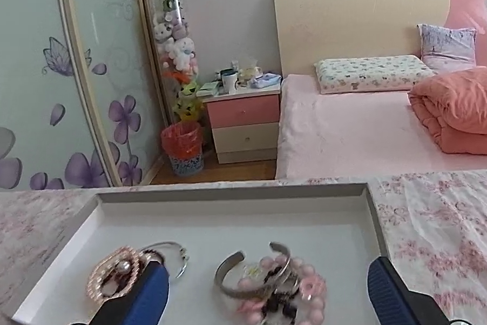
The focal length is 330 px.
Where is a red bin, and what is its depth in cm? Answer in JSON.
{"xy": [182, 144], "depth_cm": 196.1}
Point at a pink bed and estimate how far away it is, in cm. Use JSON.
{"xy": [350, 129], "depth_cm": 130.3}
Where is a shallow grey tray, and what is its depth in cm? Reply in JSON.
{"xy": [237, 198], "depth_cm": 36.0}
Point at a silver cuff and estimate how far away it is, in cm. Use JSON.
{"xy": [234, 269], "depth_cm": 29.5}
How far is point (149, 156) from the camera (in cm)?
208.2
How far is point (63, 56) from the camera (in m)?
1.255
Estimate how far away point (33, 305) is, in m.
0.250
